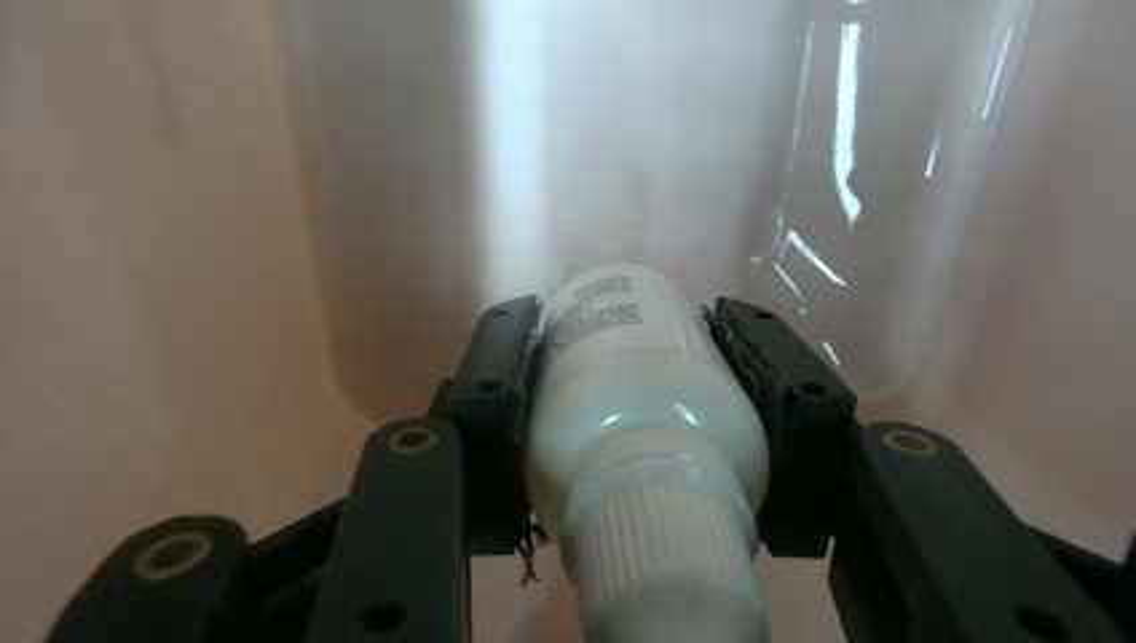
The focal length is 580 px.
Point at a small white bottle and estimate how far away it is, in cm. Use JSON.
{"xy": [644, 448], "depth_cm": 6.6}
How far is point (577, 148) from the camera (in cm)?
12.0
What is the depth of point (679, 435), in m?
0.068
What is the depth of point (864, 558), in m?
0.067
